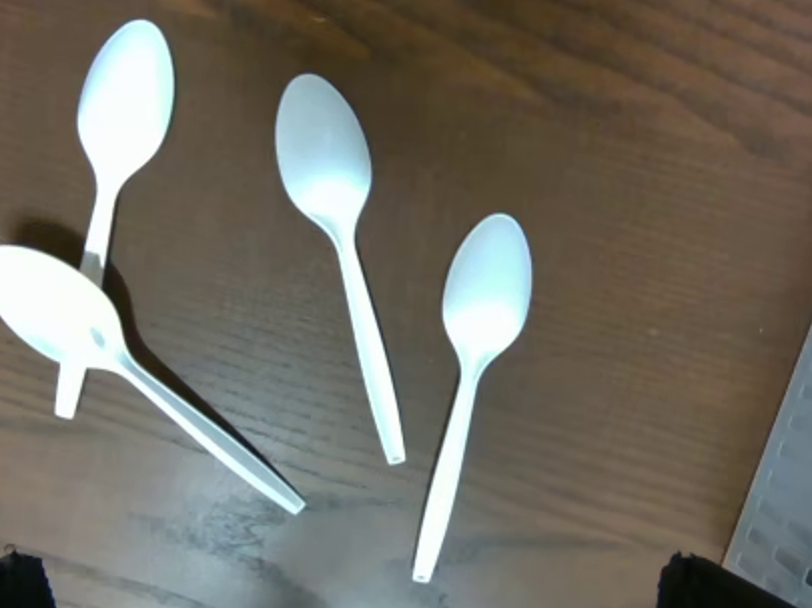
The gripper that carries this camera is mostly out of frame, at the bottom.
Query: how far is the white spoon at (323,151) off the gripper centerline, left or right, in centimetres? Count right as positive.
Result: -0.9
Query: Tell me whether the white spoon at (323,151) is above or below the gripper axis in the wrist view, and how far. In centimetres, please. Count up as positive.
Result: +3.2
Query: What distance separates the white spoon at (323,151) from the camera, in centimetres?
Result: 26.5
